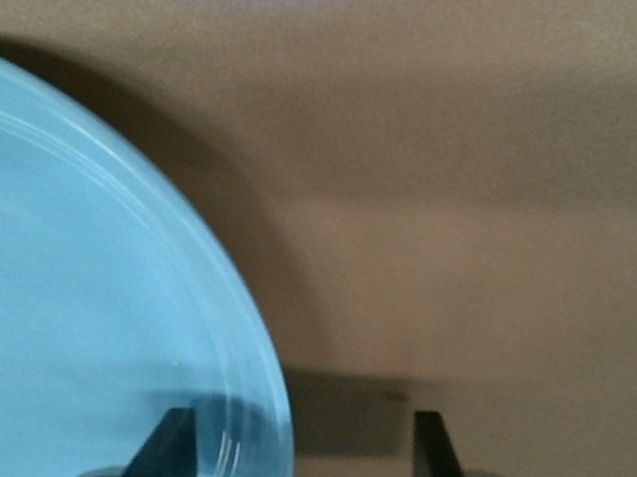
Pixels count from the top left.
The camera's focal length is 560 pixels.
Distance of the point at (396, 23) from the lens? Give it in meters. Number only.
0.127
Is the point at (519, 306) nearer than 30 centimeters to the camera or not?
yes
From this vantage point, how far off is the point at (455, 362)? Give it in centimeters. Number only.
15.3
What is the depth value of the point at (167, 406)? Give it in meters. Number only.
0.154
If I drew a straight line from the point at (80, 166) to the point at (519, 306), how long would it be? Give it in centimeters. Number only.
11.4
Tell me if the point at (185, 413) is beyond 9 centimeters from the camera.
yes
